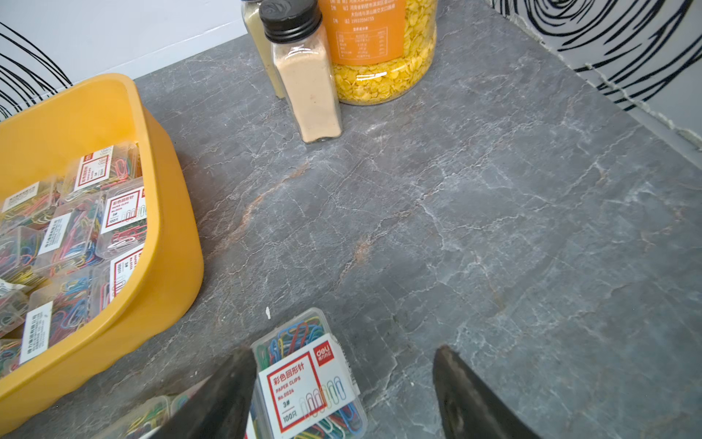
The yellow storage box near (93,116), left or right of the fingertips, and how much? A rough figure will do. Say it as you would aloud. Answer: left: two hundred fifty-six millimetres
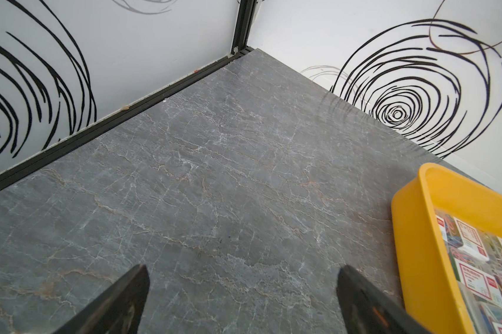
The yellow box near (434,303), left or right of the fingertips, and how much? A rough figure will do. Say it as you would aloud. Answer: right: one hundred eighty-one millimetres
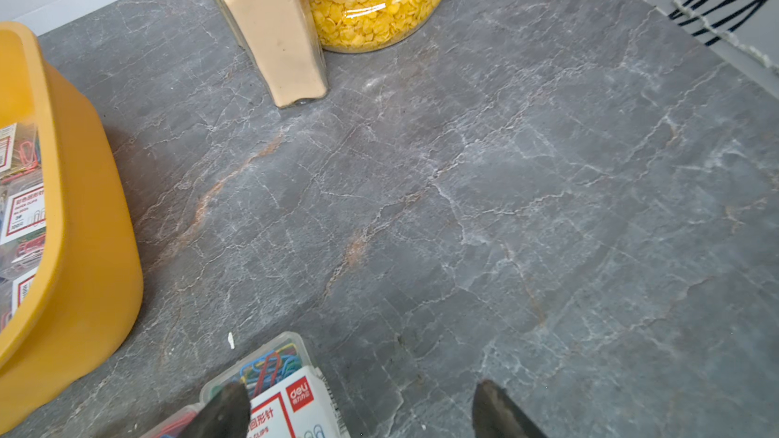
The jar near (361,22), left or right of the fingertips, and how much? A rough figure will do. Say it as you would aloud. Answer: left: one millimetre
